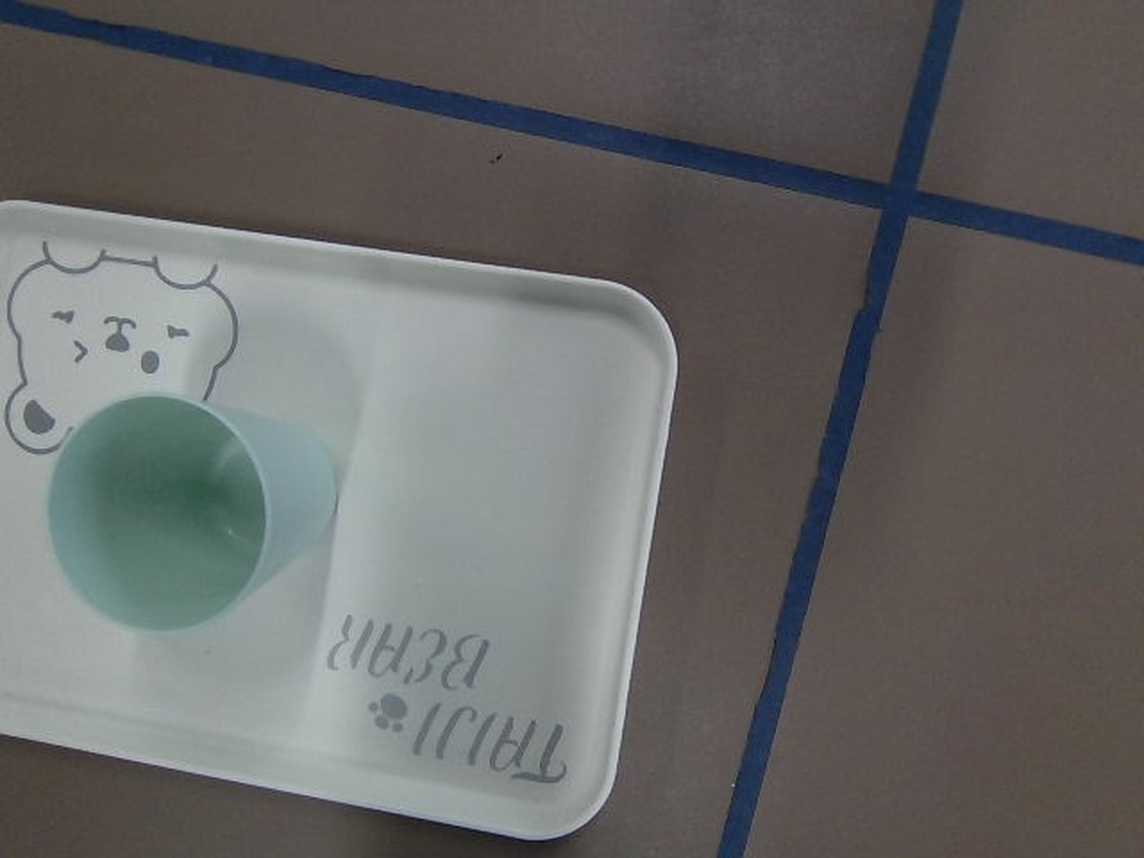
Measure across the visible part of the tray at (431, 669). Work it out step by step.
Real size ~ 22.3 cm
Edge pixels: (269, 786), (343, 248)
Apparent size = sqrt((343 - 269)**2 + (786 - 248)**2) = 543 px
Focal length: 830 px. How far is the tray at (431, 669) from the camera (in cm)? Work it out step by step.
Depth = focal length * real size / apparent size = 830 * 22.3 / 543 = 34.1 cm
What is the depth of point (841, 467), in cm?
32.4
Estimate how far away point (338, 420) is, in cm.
34.0
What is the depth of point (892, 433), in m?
0.322
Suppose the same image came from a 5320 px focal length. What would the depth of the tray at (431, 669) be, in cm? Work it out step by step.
Depth = focal length * real size / apparent size = 5320 * 22.3 / 543 = 218.5 cm
